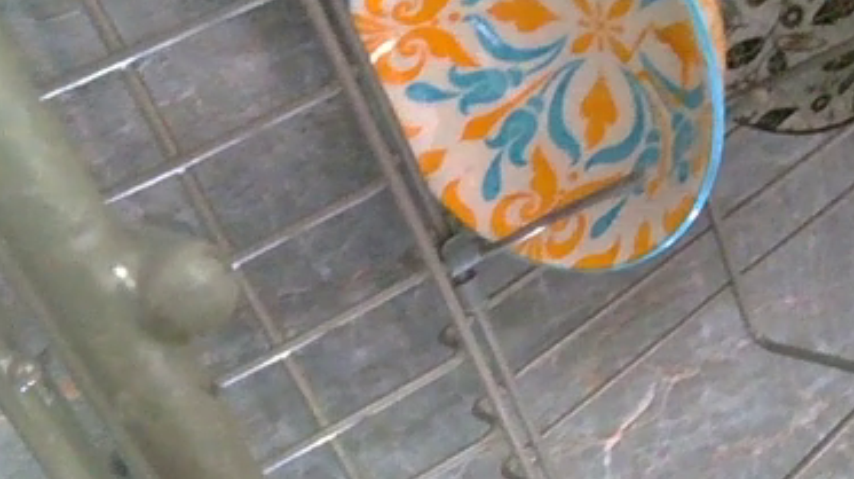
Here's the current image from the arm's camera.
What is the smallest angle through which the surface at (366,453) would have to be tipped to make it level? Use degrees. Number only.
0

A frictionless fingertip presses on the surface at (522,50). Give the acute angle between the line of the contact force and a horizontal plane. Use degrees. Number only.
34

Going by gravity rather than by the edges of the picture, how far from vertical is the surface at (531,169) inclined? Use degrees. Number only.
40

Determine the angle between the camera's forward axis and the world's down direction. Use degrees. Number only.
28

